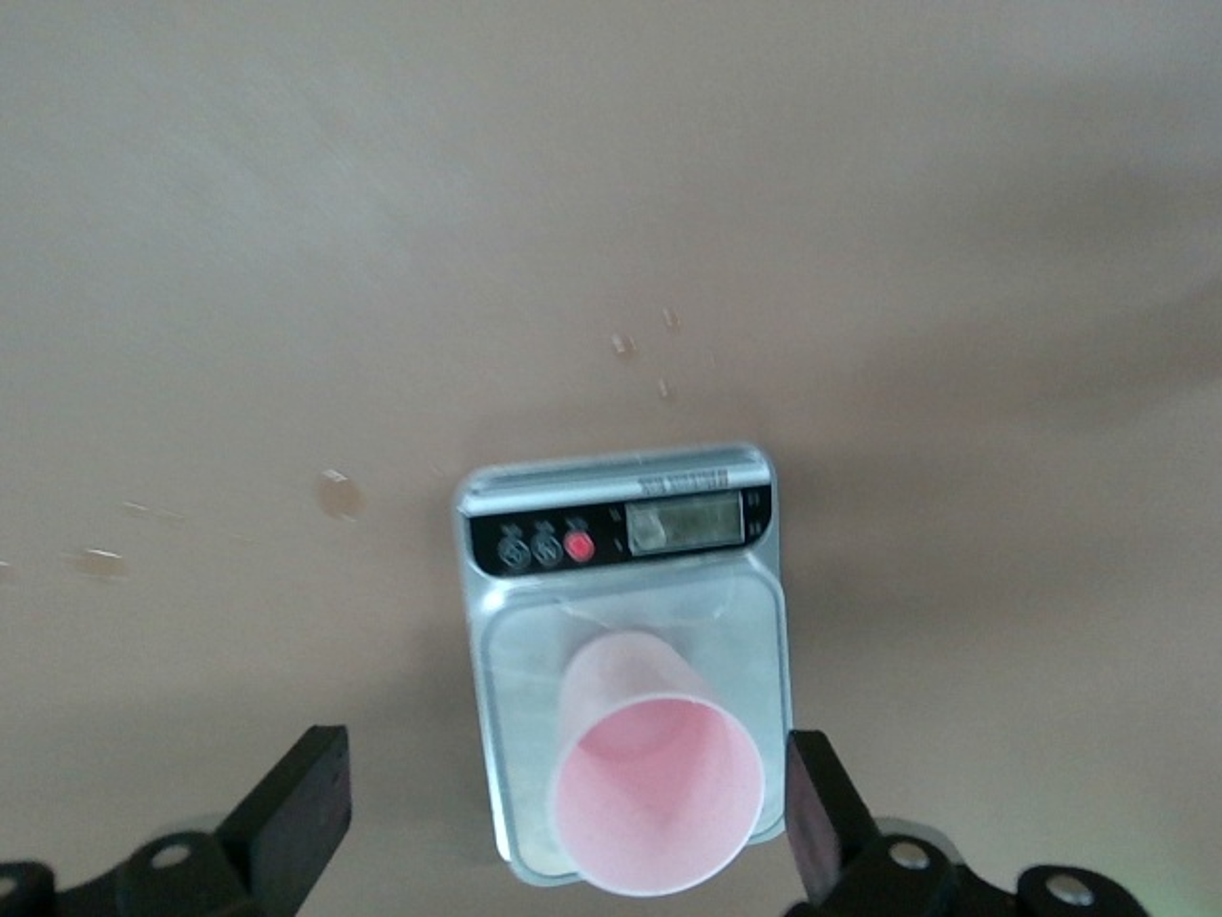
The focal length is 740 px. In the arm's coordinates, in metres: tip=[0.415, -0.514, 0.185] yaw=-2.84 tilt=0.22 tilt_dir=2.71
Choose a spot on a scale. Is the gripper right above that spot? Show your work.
Scale: at (629, 501)
Going straight down, the gripper lands at: (530, 516)
Error right in the picture ≈ 0.045 m
Error up in the picture ≈ 0.004 m
Picture right, in the arm's axes = (cos(yaw), sin(yaw)) = (cos(-2.84), sin(-2.84)) = (-0.955, -0.297)
Picture up, in the arm's axes = (-sin(yaw), cos(yaw)) = (0.297, -0.955)
Move = error right × picture right + error up × picture up = 0.045 × (-0.955, -0.297) + 0.004 × (0.297, -0.955) = (-0.042, -0.017) m
New position = tip + move = (0.415, -0.514) + (-0.042, -0.017) = (0.373, -0.531) m
Distance to move = √((-0.042)² + (-0.017)²) = 0.045 m
Lined up (within 0.02 m)? 0.045 ≥ 0.02, so no
